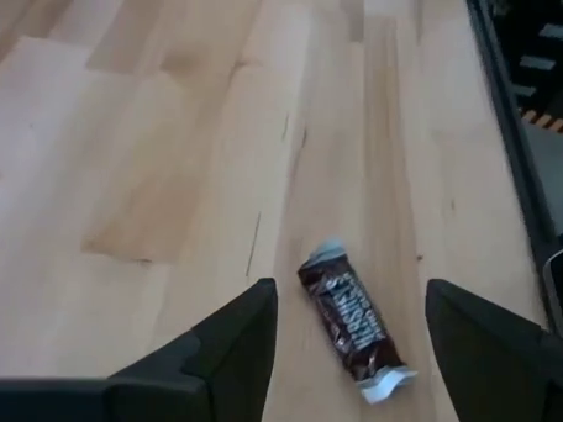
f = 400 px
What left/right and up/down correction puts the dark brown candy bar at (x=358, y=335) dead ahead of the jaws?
0.7 cm to the right and 4.7 cm down in the gripper's frame.
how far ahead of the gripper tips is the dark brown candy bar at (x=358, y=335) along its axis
Estimated 4.8 cm.
